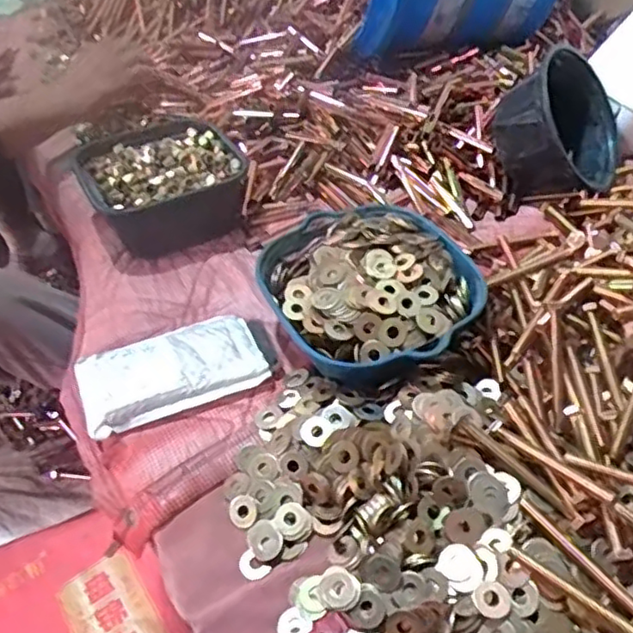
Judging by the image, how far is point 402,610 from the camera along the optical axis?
448 millimetres

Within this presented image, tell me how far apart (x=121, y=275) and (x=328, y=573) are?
1.253ft

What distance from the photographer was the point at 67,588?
0.936 m

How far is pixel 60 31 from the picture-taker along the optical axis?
121.6 cm

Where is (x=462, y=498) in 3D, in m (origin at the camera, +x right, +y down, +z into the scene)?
(0.107, 0.134, 0.478)

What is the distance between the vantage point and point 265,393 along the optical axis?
0.585 m

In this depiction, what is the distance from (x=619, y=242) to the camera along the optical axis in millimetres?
599

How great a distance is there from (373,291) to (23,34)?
99.2 cm

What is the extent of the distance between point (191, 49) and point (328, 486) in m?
0.706

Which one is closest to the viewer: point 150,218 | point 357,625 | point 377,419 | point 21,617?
point 357,625

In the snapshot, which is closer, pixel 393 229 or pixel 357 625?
pixel 357 625

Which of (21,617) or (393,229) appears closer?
(393,229)

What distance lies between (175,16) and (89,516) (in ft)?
2.690

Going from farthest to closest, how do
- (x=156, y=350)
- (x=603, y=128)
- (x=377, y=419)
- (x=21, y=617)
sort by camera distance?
(x=21, y=617) > (x=603, y=128) > (x=156, y=350) > (x=377, y=419)

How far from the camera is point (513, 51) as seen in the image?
903 mm

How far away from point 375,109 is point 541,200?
0.235m

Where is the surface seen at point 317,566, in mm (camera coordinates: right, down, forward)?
(1, 187, 485)

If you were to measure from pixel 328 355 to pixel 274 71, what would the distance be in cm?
47.5

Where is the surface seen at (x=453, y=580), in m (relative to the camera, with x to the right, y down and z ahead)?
(0.096, 0.184, 0.453)

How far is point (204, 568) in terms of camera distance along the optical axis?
497 millimetres

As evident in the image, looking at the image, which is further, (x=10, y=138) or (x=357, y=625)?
(x=10, y=138)

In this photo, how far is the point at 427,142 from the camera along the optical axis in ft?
2.523

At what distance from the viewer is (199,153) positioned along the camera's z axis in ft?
2.379
